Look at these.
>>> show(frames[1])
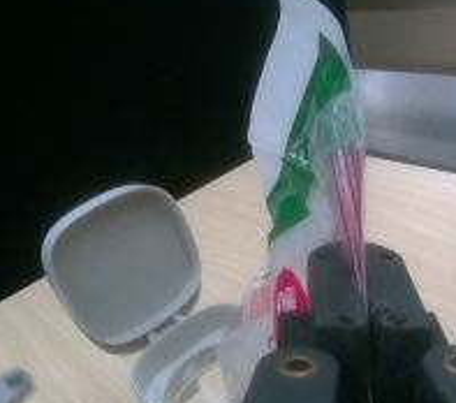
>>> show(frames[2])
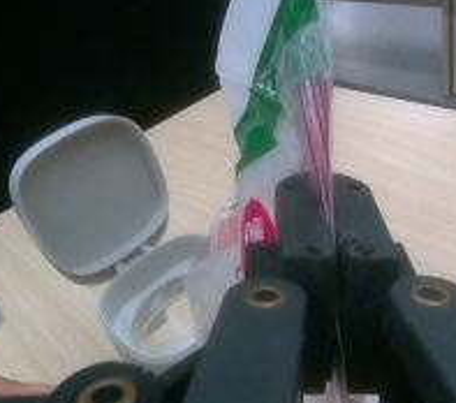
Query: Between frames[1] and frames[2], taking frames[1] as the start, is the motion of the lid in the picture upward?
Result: Yes.
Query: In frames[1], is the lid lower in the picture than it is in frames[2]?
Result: Yes.
